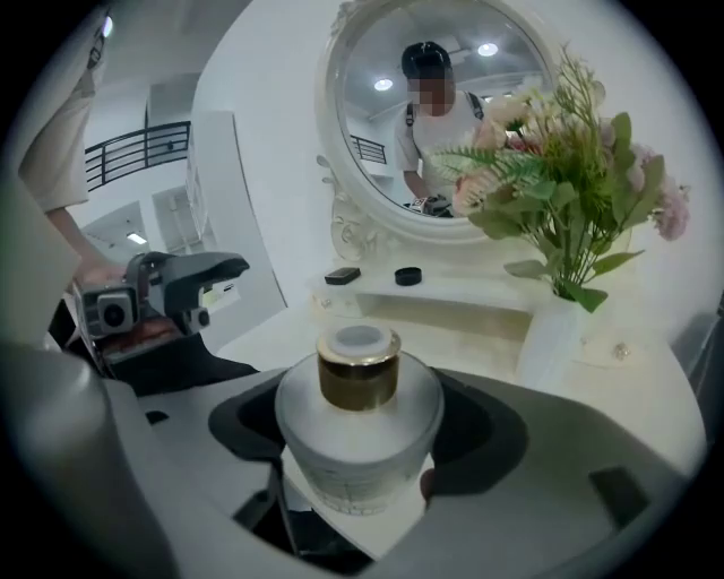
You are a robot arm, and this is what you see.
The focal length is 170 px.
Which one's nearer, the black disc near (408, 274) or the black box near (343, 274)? Going with the black disc.
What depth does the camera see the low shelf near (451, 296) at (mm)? Looks like 227 mm.
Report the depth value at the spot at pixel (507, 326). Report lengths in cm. It's about 24.0 cm away.
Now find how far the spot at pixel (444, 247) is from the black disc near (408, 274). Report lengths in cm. About 9.1 cm, straight-line.
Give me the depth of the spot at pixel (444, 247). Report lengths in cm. 29.8 cm, roughly.
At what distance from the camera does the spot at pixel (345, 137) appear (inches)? About 12.9 in.
